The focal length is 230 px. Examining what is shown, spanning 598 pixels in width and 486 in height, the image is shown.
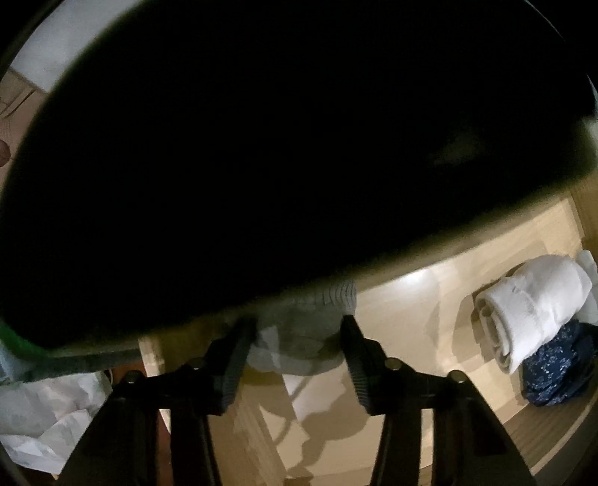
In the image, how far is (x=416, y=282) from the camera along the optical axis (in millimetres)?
129

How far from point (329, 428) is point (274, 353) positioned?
2.69 inches

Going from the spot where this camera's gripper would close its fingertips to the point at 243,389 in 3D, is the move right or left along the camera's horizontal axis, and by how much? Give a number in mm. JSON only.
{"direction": "left", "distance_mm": 35}

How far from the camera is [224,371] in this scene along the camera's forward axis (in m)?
0.074

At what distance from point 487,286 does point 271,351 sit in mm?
151

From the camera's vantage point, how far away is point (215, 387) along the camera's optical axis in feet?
0.214

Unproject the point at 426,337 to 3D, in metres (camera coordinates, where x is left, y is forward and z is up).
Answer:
(-0.082, 0.121, -0.051)

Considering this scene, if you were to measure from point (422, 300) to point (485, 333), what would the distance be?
2.34 inches

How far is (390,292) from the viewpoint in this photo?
0.431 ft

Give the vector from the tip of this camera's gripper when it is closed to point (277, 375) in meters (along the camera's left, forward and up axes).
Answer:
(0.011, 0.004, -0.042)

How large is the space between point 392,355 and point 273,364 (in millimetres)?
74

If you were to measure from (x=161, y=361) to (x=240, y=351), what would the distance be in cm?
3.9

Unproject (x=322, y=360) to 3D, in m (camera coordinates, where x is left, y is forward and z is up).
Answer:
(-0.016, 0.127, -0.061)

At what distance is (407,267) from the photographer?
0.132 m

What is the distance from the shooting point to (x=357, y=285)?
0.135 meters

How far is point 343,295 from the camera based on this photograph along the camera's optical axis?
0.127 m

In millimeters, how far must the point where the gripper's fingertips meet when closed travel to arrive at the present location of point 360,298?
41

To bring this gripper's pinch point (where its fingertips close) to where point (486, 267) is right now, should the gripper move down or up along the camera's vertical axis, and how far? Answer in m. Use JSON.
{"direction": "up", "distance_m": 0.028}

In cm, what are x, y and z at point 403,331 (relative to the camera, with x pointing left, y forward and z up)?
(-6.7, 12.5, -4.6)

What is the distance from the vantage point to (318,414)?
4.92 inches

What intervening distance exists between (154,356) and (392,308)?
0.430 ft

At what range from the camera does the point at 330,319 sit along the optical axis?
0.125 metres
